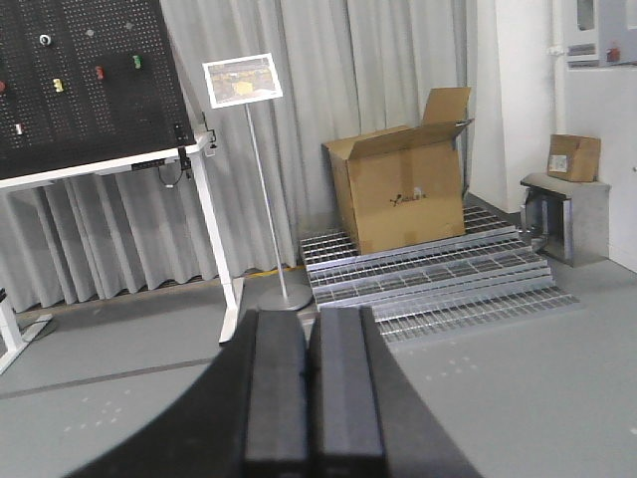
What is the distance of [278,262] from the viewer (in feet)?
7.612

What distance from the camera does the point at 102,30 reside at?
1.791 meters

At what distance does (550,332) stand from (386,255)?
71.3cm

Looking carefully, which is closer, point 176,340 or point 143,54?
point 143,54

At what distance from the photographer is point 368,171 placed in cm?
211.8

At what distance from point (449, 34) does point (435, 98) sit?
0.379 m

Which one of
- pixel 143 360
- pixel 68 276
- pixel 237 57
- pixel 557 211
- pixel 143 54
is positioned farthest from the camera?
pixel 68 276

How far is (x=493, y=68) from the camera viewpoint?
2.581 m

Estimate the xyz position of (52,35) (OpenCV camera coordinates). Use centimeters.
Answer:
(-92.0, -65.9, 178.7)

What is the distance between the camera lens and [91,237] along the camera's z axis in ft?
8.642

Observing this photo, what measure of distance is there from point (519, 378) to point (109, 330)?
1842 millimetres

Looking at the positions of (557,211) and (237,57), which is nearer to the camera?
(557,211)

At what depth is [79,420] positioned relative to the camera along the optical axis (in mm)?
1760

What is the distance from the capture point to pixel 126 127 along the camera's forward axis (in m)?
1.881

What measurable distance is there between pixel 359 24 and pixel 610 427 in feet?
6.768

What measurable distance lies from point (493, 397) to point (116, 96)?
166.9 centimetres

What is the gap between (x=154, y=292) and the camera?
2.757 metres

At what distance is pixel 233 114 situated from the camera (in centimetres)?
255.9

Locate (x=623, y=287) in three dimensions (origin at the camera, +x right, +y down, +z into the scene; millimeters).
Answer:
(1290, 284, 2011)

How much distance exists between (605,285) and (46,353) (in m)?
2.493

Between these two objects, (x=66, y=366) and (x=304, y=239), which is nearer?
(x=66, y=366)

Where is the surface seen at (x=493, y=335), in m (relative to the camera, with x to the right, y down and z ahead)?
(0.698, 0.441, 1.847)

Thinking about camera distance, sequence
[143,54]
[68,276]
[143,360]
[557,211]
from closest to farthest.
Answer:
1. [143,54]
2. [143,360]
3. [557,211]
4. [68,276]
